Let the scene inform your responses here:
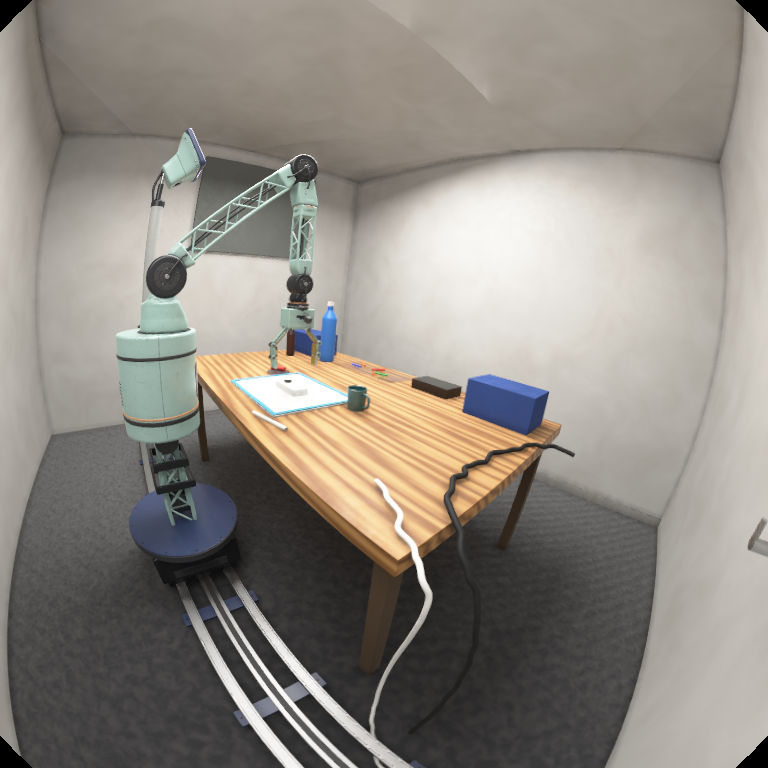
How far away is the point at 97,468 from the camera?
1450 millimetres

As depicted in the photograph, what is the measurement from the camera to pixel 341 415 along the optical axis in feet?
3.672

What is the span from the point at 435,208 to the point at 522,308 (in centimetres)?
124.4

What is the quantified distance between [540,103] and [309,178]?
1535 millimetres

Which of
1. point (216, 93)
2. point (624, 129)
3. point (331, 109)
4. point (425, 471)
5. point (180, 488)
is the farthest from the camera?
point (331, 109)

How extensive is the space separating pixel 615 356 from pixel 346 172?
3086 millimetres

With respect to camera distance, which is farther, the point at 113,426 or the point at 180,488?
the point at 113,426

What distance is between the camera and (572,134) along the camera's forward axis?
1383 millimetres

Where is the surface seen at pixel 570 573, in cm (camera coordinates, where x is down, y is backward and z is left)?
(96.4, -119.6, -94.9)

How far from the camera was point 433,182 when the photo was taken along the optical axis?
248.8 cm

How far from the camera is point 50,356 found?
149.6 cm

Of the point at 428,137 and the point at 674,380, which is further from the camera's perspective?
the point at 428,137

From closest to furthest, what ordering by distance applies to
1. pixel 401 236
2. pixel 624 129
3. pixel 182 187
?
1. pixel 624 129
2. pixel 182 187
3. pixel 401 236

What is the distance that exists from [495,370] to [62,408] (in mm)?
3669

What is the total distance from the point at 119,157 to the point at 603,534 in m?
4.510

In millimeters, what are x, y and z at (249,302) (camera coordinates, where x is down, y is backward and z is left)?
(-782, -2756, 1291)

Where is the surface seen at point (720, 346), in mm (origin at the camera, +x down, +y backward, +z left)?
(-229, -1108, -2054)

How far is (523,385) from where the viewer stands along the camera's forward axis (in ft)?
4.075

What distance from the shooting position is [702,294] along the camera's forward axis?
3.825 ft

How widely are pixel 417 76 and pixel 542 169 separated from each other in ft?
3.877

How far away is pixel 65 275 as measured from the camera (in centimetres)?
144.6

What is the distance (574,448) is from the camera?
76.32 inches
